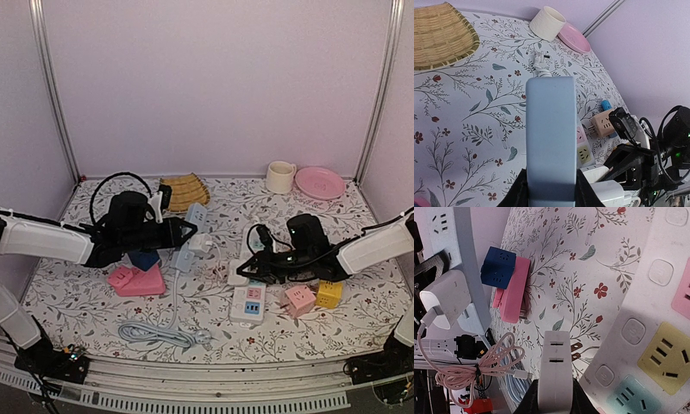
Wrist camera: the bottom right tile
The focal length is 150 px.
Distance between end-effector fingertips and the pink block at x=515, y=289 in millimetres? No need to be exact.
210 millimetres in a straight line.
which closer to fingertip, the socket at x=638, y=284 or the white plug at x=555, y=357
closer: the white plug
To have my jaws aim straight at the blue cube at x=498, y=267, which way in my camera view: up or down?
It's up.
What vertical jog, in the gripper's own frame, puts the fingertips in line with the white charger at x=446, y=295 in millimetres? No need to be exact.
55 millimetres up in the wrist view.
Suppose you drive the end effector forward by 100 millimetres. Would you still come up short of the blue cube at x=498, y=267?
Yes.
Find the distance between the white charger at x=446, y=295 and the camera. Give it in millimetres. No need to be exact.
Its depth is about 101 millimetres.
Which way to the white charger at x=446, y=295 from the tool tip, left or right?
Left, judging by the image.
